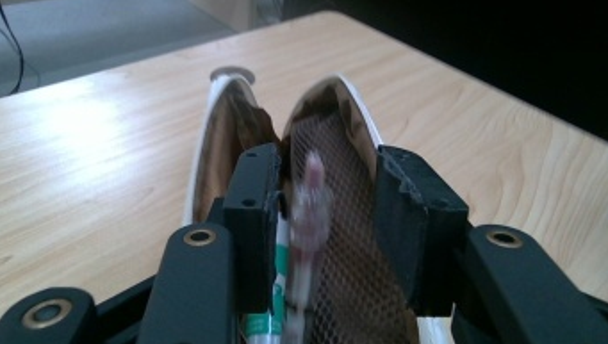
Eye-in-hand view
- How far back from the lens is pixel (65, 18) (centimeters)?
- 179.9 centimeters
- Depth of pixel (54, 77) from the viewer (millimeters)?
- 1427 millimeters
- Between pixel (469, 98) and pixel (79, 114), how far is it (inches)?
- 16.0 inches
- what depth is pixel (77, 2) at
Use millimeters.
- 1944 millimeters
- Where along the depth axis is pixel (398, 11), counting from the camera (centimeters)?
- 112.4 centimeters
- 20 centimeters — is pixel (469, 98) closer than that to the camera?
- nope
